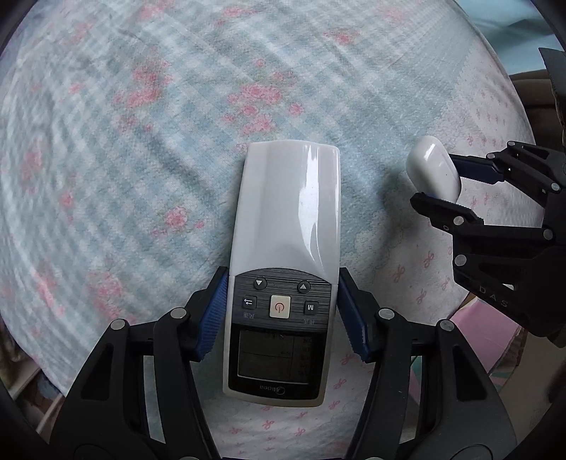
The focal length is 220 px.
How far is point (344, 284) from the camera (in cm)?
9.6
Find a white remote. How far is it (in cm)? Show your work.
Location: (286, 243)
Edges: (229, 268), (338, 277)
Size in the image = √((338 - 229)² + (277 - 268)²) = 109 px
True size ≈ 5.2 cm
Distance = focal length · true size / size in the image = 220 · 5.2 / 109 = 10.5 cm
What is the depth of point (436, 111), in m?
0.155
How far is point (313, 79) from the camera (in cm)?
13.6
